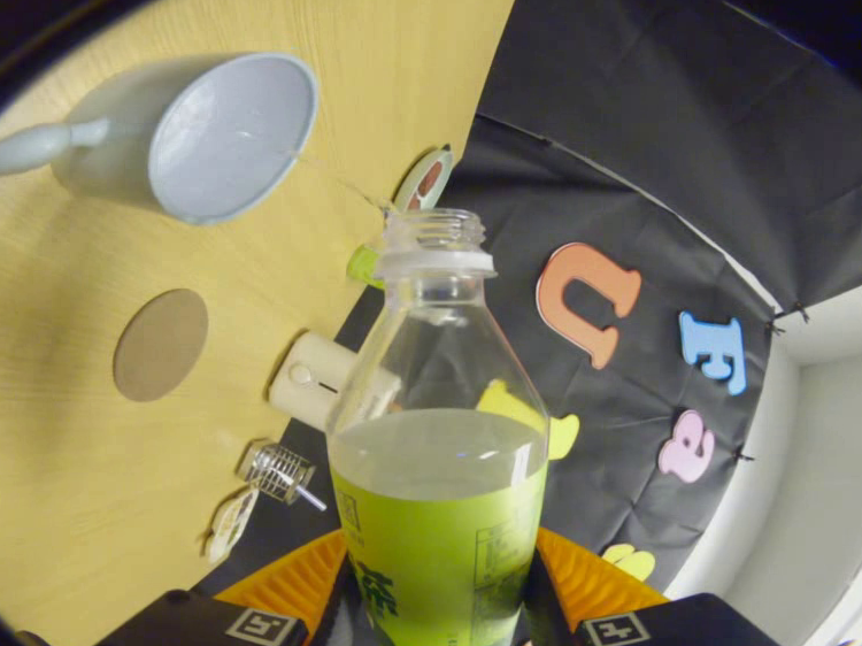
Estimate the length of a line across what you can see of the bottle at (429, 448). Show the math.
Actual span ≈ 5.8 cm
Edge pixels: (328, 448), (546, 448)
Span in the image = 546 - 328 = 218 px
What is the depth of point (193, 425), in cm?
40.8
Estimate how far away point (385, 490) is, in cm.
8.5
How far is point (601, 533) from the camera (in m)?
0.931
